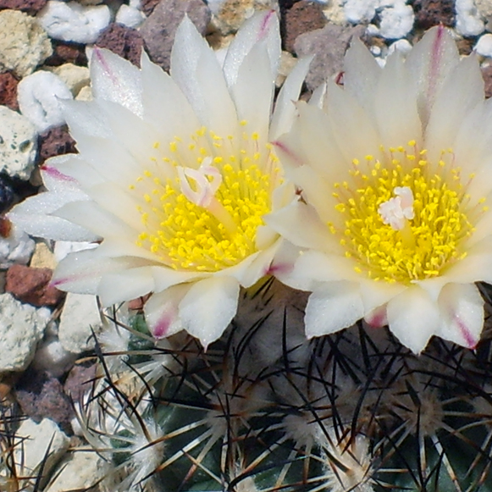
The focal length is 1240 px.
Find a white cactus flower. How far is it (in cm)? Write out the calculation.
Position in the image: (172, 179)
Edges: (121, 301), (258, 13)
Size in the image = sqrt((258 - 121)^2 + (301 - 13)^2) = 319 px
Physical size ≈ 3.0 cm
Depth = focal length * physical size / size in the image = 1240 * 3.0 / 319 = 11.7 cm
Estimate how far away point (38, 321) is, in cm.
17.0
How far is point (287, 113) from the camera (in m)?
0.114
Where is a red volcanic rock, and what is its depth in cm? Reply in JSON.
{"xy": [32, 285], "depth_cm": 17.2}
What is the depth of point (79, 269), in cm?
11.2
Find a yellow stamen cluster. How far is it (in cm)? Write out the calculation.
Position in the image: (418, 232)
Edges: (345, 254), (459, 178)
Size in the image = sqrt((459 - 345)^2 + (254 - 178)^2) = 137 px
Physical size ≈ 1.3 cm
Depth = focal length * physical size / size in the image = 1240 * 1.3 / 137 = 11.8 cm
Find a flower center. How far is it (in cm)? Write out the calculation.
Position in the image: (206, 199)
Edges: (158, 255), (257, 135)
Size in the image = sqrt((257 - 158)^2 + (255 - 135)^2) = 156 px
Physical size ≈ 1.5 cm
Depth = focal length * physical size / size in the image = 1240 * 1.5 / 156 = 11.9 cm
